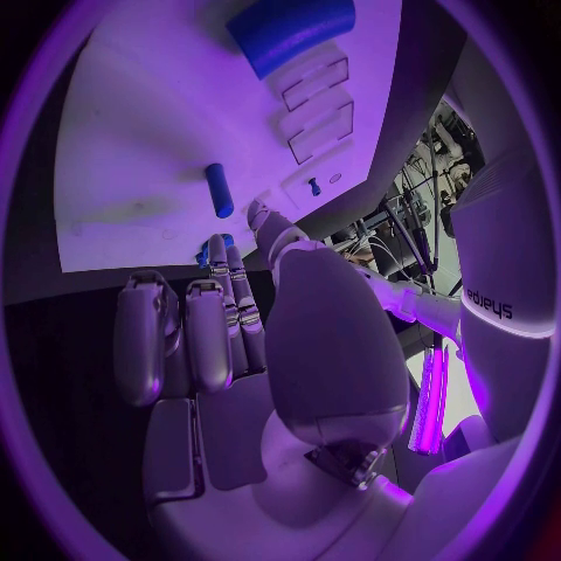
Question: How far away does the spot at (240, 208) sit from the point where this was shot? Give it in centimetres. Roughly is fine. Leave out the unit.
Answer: 22

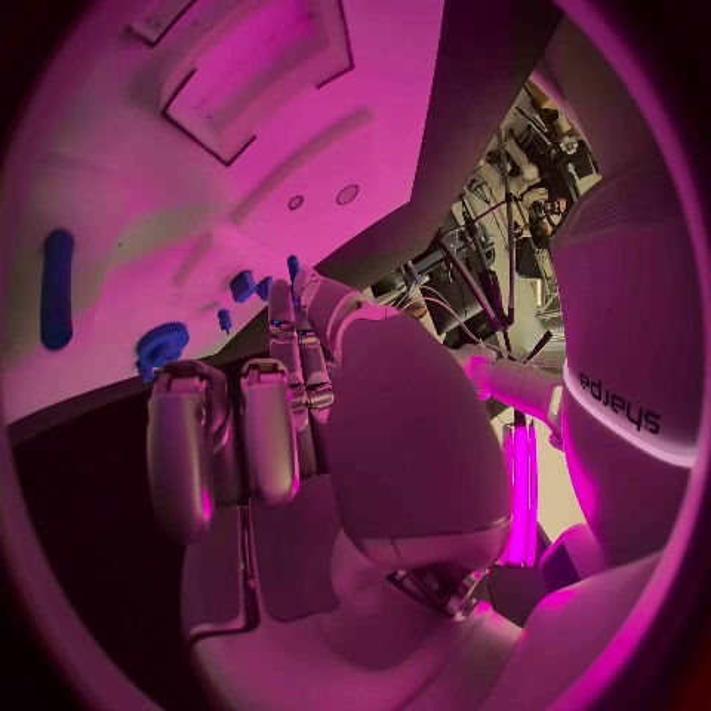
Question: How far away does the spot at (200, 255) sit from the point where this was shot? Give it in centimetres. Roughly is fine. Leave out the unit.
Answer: 12

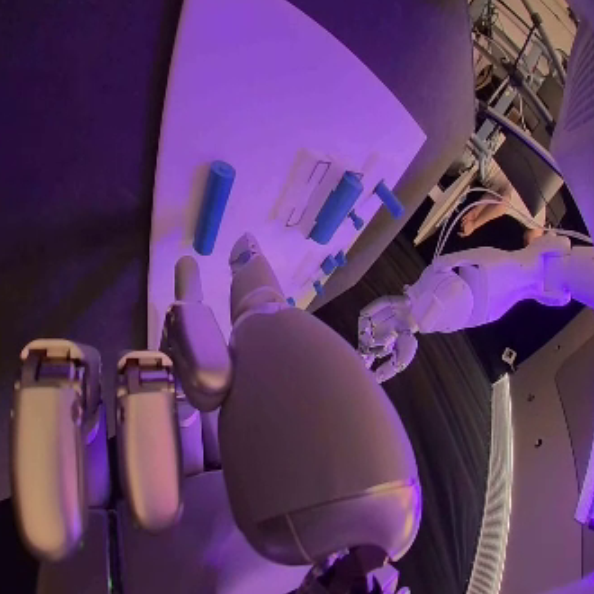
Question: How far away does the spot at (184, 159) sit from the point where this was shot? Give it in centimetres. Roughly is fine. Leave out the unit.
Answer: 11

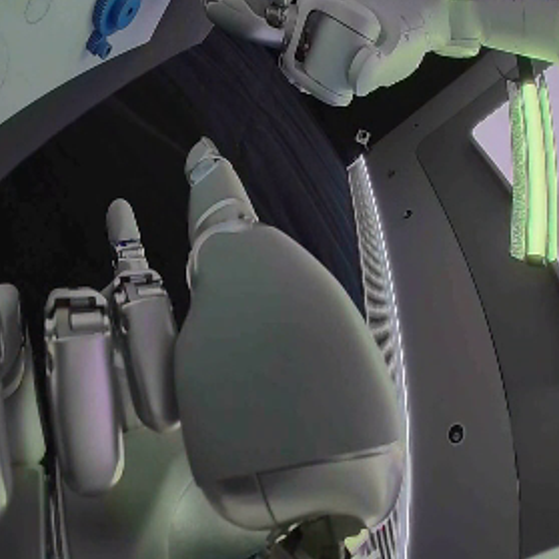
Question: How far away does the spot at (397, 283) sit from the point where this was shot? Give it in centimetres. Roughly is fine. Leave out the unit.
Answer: 218

